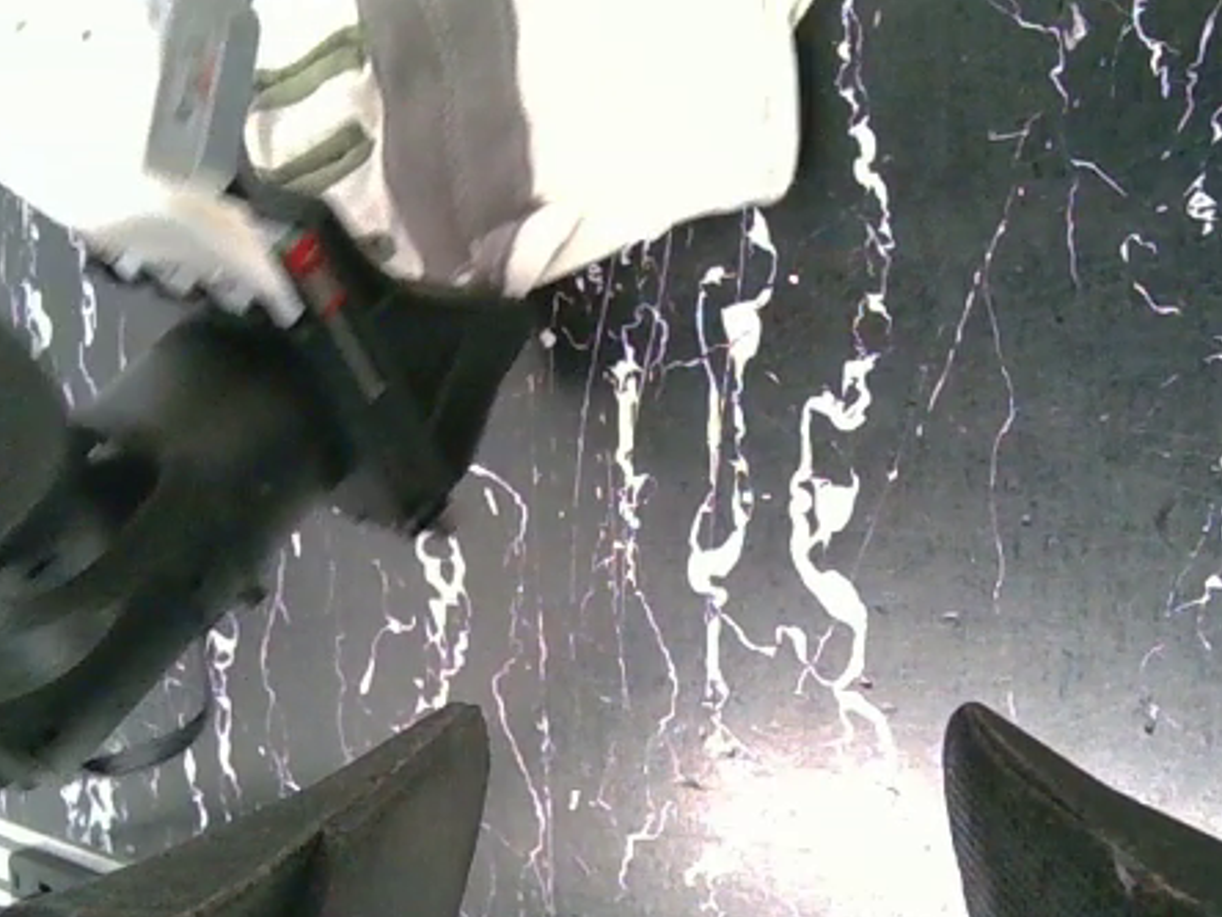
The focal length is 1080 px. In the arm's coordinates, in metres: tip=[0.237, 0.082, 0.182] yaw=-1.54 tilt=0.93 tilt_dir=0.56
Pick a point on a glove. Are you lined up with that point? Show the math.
Glove: at (507, 89)
Spot straight below the gripper: (1075, 603)
Gap right in the image ≈ -0.184 m
Gap up in the image ≈ 0.160 m
Image right, in the arm's axes = (cos(yaw), sin(yaw)) = (cos(-1.54), sin(-1.54)) = (0.031, -1.000)
Image up, in the arm's axes = (-sin(yaw), cos(yaw)) = (1.000, 0.031)
Move = gap right × image right + gap up × image up = -0.184 × (0.031, -1.000) + 0.160 × (1.000, 0.031) = (0.154, 0.189) m
Goal = tip + move = (0.237, 0.082) + (0.154, 0.189) = (0.391, 0.271) m
Distance to move = √(0.154² + 0.189²) = 0.244 m
Lined up (within 0.02 m)? 0.244 ≥ 0.02, so no
